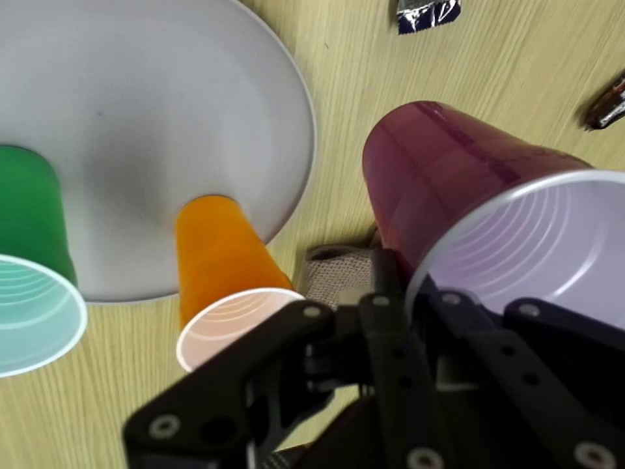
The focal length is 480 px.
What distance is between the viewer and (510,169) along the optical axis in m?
0.135

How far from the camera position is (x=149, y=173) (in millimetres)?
349

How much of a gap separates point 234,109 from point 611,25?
31.3 centimetres

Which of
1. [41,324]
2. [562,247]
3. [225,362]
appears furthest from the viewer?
[41,324]

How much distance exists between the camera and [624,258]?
0.172 m

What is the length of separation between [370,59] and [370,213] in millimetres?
154

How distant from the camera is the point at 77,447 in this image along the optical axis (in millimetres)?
568

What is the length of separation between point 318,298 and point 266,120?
203 millimetres

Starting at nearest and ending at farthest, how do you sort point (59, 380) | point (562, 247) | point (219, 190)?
point (562, 247), point (219, 190), point (59, 380)

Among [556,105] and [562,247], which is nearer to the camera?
[562,247]

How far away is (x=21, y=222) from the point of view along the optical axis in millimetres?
237

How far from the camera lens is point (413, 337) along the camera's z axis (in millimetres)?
107

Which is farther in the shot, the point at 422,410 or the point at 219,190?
the point at 219,190

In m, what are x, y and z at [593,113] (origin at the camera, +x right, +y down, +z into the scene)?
(0.262, -0.113, 0.450)

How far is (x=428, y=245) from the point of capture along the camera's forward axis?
0.455ft

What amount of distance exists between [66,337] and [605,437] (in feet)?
0.839

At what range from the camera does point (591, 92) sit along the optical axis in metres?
0.435

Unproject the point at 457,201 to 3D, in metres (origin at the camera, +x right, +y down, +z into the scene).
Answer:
(0.041, -0.009, 0.137)

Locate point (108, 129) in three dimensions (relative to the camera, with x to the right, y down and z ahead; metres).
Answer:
(-0.137, -0.070, 0.318)

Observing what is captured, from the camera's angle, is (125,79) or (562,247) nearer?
(562,247)

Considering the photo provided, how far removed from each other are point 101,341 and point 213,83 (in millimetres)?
282

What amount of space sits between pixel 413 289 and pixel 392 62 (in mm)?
256

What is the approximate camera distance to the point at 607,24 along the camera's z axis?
0.390m
